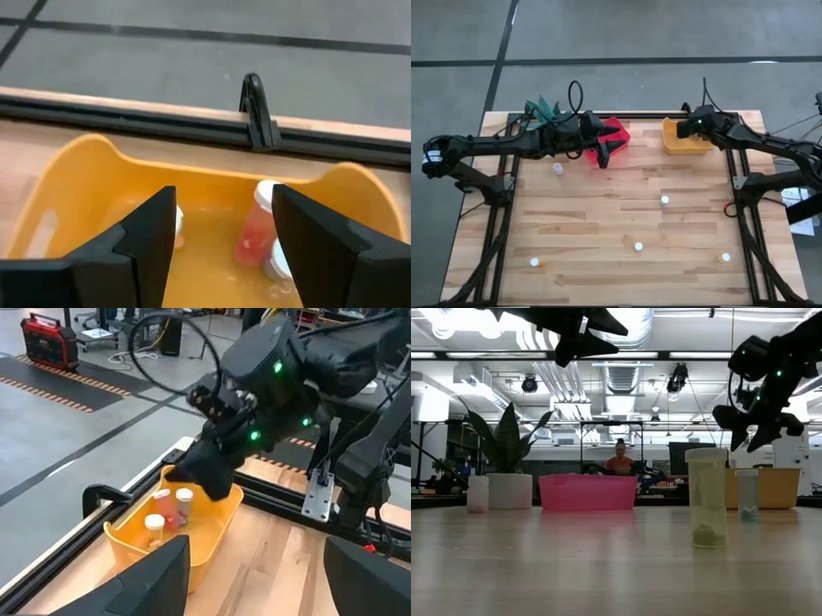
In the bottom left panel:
To be level with the yellow bin seen at [205, 525], the gripper must still advance 40.6 centimeters.
The horizontal offset in the image from the tool tip to the yellow bin seen at [205, 525] is 5.2 centimeters to the left.
